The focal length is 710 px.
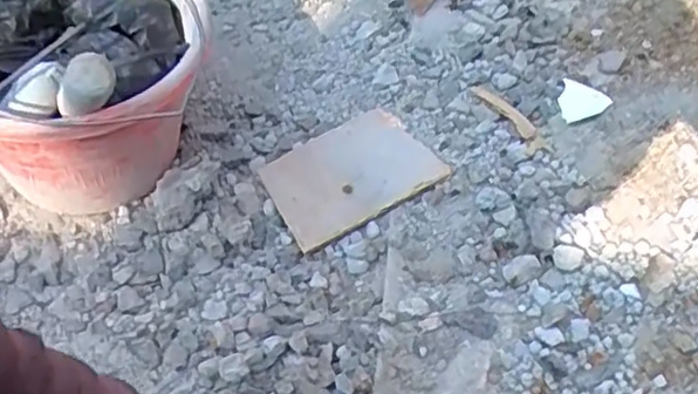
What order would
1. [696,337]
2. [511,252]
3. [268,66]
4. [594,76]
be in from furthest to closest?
1. [268,66]
2. [594,76]
3. [511,252]
4. [696,337]

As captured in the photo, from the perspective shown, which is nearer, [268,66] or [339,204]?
[339,204]

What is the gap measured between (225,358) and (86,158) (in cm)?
20.0

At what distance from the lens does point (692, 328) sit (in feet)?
1.77

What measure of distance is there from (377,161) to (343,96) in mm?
103

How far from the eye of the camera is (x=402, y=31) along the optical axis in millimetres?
784

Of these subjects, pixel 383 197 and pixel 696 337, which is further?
pixel 383 197

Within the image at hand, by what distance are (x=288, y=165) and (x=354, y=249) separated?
0.364 ft

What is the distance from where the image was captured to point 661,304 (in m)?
0.56

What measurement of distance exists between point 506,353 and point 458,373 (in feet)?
0.14

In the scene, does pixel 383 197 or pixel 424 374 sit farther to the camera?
pixel 383 197

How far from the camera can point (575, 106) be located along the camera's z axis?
2.250ft

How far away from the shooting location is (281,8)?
828 millimetres

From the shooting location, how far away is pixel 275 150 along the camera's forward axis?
713 millimetres

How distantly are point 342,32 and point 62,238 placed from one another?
0.36 meters

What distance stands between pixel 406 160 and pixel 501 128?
102 mm

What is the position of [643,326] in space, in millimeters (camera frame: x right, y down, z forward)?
(230, 101, 556)

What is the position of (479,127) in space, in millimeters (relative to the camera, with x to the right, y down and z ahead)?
(128, -68, 699)

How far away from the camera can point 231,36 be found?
0.80m

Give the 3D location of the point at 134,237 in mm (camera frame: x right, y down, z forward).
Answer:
(-197, 37, 655)

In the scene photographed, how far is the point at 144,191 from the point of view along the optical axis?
671 millimetres

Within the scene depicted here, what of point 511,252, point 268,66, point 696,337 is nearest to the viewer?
point 696,337

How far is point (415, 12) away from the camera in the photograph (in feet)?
2.62
